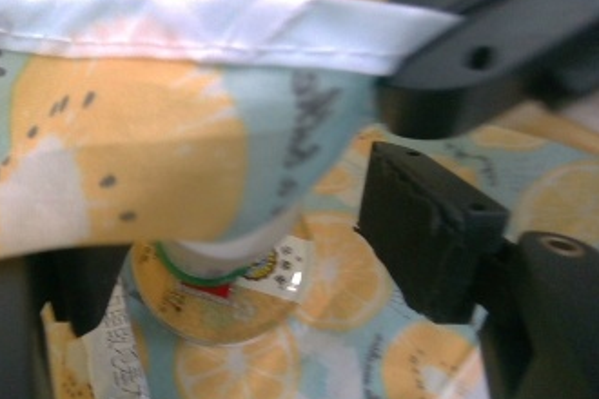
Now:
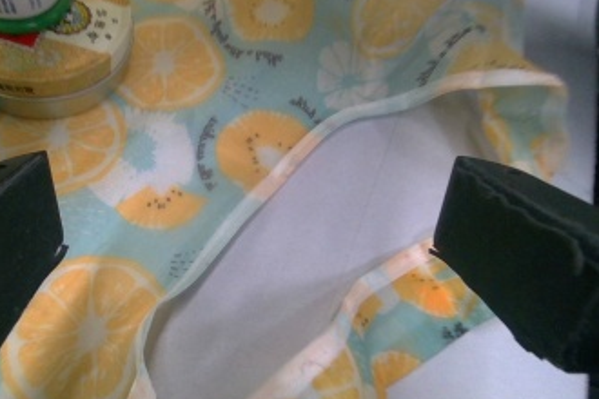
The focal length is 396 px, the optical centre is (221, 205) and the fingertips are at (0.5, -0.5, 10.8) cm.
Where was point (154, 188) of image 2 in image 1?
out of view
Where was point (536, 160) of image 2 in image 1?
out of view
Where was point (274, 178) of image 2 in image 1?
out of view
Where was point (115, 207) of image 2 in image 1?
out of view
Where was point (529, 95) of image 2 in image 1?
out of view
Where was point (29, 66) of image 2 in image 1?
[226, 322]
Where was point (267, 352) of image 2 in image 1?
out of view
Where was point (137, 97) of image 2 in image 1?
[305, 311]
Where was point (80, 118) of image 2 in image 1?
[255, 341]
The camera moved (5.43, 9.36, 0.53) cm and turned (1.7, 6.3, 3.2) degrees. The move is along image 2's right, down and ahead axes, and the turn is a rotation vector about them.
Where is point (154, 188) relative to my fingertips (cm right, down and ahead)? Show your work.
In image 1: out of view, so can't triangulate
Depth by eye ≈ 14.9 cm
Right of the camera = (x - centre x) · depth / focal length = (154 - 221) · 14.9 / 396 = -2.5 cm
Down from the camera = (y - centre y) · depth / focal length = (188 - 205) · 14.9 / 396 = -0.6 cm
From the fingertips = (right, down, depth) - fingertips = (-2.5, -0.6, 14.9) - (0.5, -0.5, 10.8) = (-3.0, -0.1, 4.1) cm
Between the fingers? no
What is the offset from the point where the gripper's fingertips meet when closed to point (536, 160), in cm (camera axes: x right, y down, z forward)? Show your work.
In image 1: out of view, so can't triangulate
Depth by eye ≈ 16.4 cm
Right of the camera ≈ 13.2 cm
Down from the camera ≈ -1.9 cm
From the fingertips = (right, down, depth) - fingertips = (13.2, -1.9, 16.4) - (0.5, -0.5, 10.8) = (12.7, -1.4, 5.6) cm
Between the fingers? no
